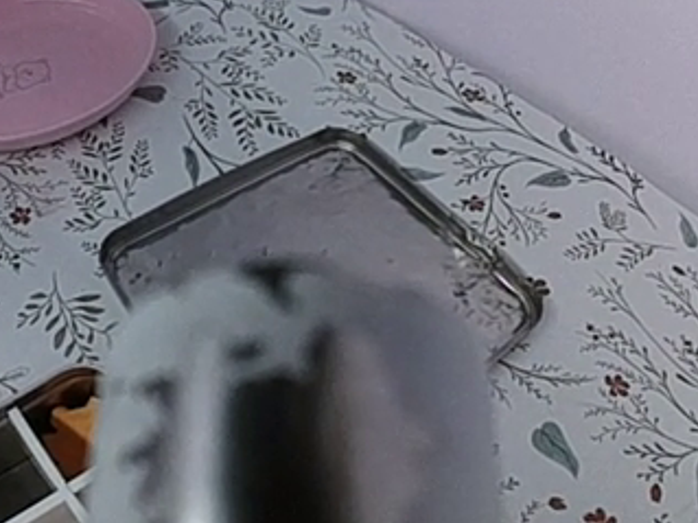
How far does the camera sit from the spot at pixel <423, 224>, in m?
=> Looks like 0.440m.
what's the real distance the spot at pixel <449, 206> to the spot at pixel <75, 134>
In m, please.
=> Around 0.246m, point to point.
Depth check: which is nearer the camera, the spot at pixel <583, 329> or the spot at pixel <305, 9>?
=> It looks like the spot at pixel <583, 329> is nearer.
How far do you reckon the spot at pixel <642, 331> is from the spot at pixel <583, 329>, in m?
=> I'd say 0.037m.
is the spot at pixel <75, 134> further away than 1m from cam
Return a boolean.
=> false
What's the distance from my viewpoint to the spot at pixel <130, 101>, in m?
=> 0.488m.
